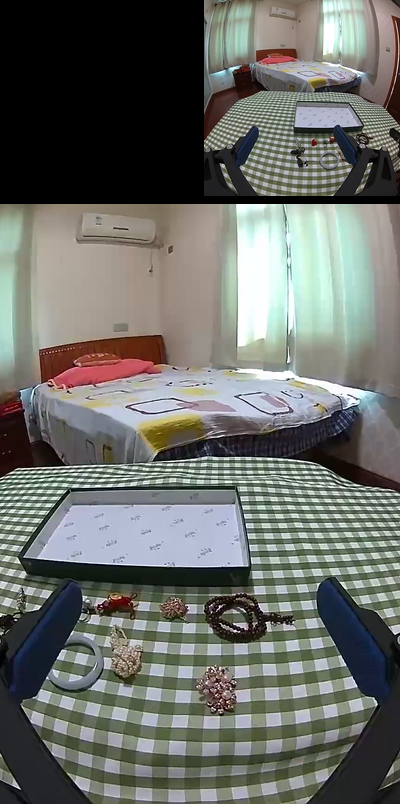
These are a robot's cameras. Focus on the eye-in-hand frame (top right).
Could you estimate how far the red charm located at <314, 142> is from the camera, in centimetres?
31.1
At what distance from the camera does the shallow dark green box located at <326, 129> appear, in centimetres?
35.3
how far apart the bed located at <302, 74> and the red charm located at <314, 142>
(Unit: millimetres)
802
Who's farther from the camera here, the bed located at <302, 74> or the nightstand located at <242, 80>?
nightstand
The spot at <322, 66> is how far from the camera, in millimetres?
1723
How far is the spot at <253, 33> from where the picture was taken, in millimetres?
1714
